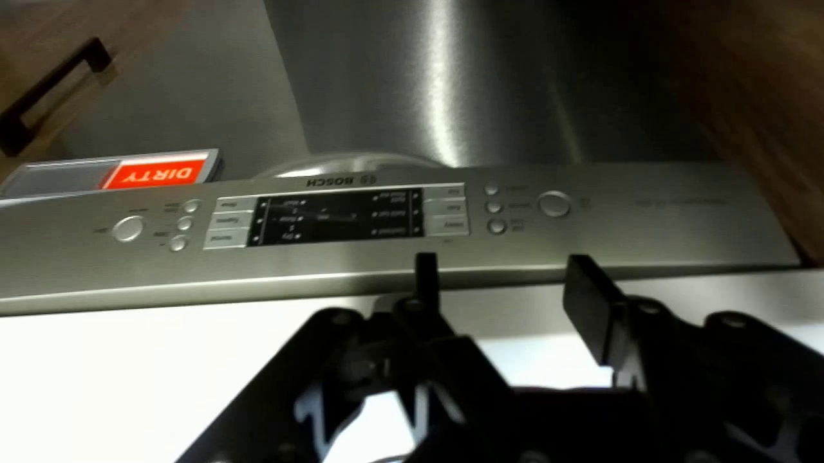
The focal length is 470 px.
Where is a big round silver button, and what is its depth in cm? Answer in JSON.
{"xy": [554, 204], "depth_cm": 32.1}
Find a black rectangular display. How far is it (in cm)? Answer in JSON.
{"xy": [342, 215], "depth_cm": 32.8}
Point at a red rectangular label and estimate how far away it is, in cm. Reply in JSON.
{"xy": [154, 174], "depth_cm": 38.6}
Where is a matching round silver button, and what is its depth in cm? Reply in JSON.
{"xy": [129, 228], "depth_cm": 33.7}
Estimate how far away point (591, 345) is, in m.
0.145
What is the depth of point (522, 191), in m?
0.330
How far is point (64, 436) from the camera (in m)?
0.263
